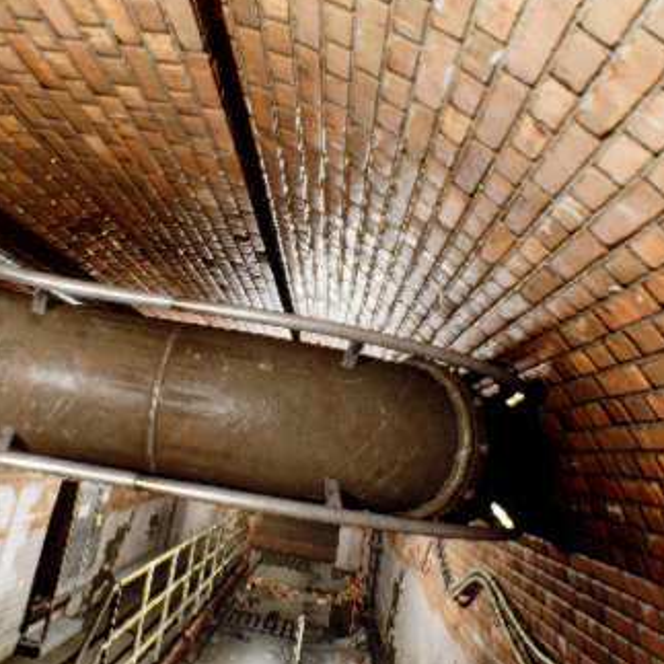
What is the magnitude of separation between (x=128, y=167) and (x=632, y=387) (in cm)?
205

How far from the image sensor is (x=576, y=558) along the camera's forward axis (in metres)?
3.24

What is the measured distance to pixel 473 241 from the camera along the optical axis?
2.28 m

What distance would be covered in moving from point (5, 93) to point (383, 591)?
12437 mm

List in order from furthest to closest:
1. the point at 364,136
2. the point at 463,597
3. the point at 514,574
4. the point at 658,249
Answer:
the point at 463,597 → the point at 514,574 → the point at 364,136 → the point at 658,249

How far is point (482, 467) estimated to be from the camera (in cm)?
212

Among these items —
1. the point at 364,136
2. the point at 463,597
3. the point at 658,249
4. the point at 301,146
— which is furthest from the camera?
the point at 463,597

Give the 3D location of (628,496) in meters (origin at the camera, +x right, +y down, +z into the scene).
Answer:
(1.03, 0.57, 2.47)

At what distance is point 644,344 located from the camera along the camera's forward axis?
72.3 inches

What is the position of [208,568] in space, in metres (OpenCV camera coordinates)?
(-2.69, 4.99, 14.29)

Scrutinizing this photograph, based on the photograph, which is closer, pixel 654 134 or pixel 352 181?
pixel 654 134

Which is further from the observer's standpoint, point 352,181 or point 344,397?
point 352,181

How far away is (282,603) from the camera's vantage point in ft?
55.5

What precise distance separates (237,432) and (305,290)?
2.97m

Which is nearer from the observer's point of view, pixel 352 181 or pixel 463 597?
pixel 352 181

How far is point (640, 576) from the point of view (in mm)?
2590

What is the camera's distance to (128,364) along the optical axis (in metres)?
1.85

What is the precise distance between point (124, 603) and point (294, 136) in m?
9.89

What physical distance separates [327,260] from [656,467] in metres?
2.05

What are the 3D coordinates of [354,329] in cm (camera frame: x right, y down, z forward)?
(6, -1, 190)

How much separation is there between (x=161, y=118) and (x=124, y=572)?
10938 millimetres

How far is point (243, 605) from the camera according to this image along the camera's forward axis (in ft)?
52.3

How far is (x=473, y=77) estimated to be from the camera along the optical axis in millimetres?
1516
